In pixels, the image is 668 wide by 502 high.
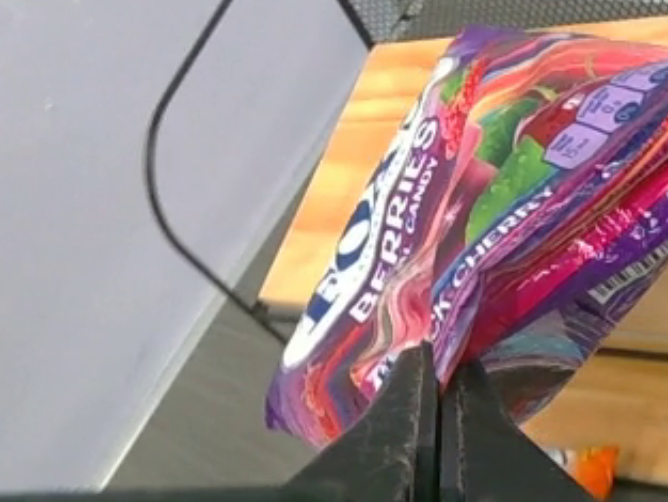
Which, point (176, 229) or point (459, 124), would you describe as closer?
point (459, 124)

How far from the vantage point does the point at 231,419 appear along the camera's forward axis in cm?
56.8

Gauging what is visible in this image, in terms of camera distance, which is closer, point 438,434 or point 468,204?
point 438,434

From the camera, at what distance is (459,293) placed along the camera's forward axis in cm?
12.9

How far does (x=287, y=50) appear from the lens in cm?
70.6

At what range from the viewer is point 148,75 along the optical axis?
0.630 meters

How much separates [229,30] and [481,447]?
60.9cm

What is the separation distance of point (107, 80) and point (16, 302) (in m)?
0.164

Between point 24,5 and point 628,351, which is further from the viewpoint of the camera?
point 24,5

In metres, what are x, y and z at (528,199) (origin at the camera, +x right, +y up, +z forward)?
(0.032, 0.008, 0.134)

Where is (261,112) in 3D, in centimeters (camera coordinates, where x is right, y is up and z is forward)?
(-5.7, 11.3, 70.4)

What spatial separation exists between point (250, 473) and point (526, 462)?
18.27 inches

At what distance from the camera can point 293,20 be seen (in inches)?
27.73

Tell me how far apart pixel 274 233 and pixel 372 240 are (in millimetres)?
444

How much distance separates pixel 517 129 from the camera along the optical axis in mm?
154

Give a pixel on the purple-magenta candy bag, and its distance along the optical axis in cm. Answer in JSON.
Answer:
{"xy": [575, 174], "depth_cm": 13.2}

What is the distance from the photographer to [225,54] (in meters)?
0.668

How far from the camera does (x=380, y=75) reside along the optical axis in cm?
41.2
